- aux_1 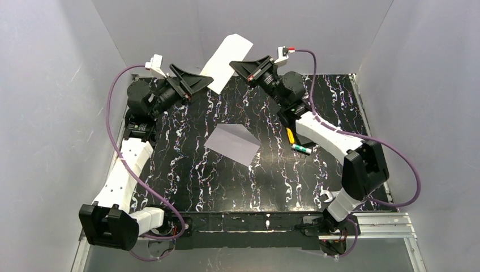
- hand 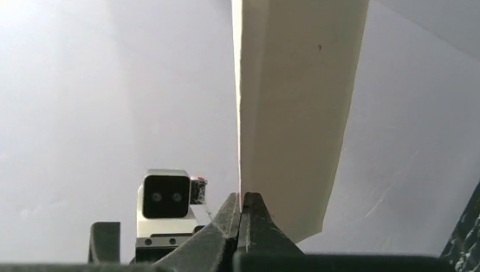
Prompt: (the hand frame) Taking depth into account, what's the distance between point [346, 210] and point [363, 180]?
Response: 2.6 inches.

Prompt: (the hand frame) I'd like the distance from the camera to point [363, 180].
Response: 27.8 inches.

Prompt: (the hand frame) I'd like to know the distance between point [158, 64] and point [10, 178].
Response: 13.5 inches.

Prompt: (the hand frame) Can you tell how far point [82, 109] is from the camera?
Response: 27.9 inches.

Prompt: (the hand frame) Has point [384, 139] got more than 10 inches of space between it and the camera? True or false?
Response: True.

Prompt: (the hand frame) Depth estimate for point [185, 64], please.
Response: 27.9 inches.

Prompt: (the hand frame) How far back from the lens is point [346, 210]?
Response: 27.7 inches.

